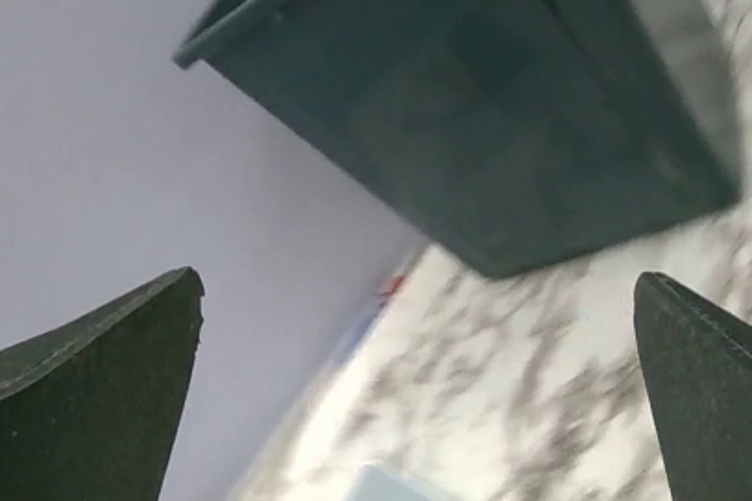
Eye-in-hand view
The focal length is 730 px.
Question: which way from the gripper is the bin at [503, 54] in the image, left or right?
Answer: right

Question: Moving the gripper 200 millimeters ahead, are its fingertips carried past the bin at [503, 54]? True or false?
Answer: false

